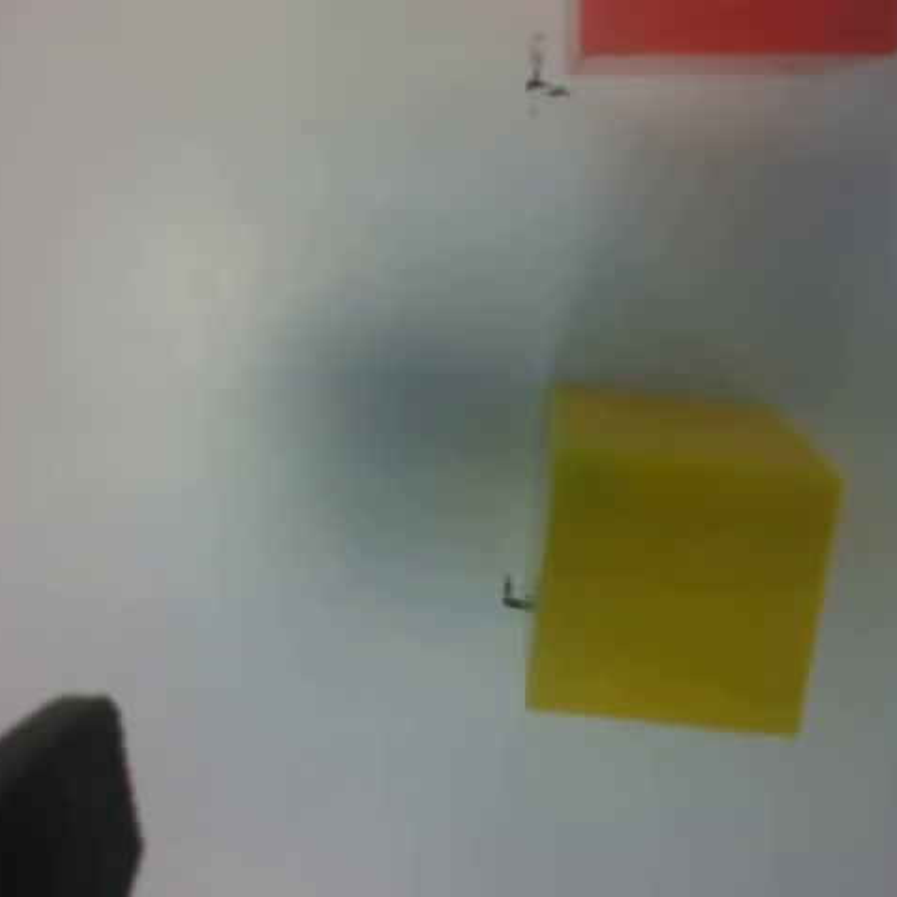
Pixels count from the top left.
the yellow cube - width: 1.5 in
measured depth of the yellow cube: 6.0 in
